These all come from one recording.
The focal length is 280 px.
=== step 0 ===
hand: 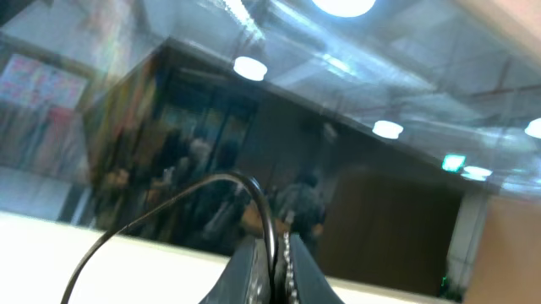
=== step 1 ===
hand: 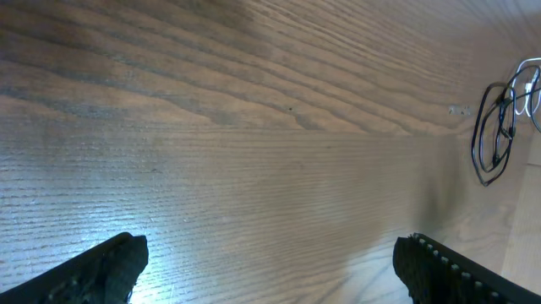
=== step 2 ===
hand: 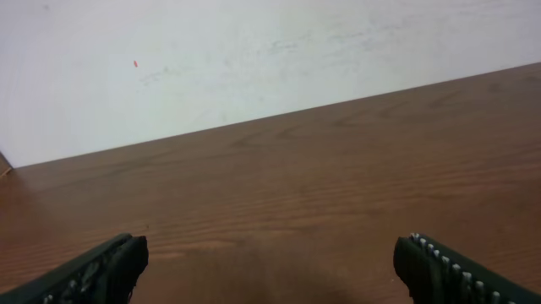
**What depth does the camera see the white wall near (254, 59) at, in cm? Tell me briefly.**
Depth: 56.5 cm.

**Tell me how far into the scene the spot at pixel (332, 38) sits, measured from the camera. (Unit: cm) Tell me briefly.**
The depth is 56.3 cm.

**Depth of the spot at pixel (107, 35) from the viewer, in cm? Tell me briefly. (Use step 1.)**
15.7 cm or so.

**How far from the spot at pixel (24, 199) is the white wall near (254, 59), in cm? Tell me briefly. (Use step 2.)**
Approximately 50.1 cm.

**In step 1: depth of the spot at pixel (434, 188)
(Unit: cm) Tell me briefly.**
It's 44.2 cm away.

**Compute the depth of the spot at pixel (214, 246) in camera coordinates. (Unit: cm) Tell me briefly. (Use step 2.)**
It's roughly 32.6 cm from the lens.

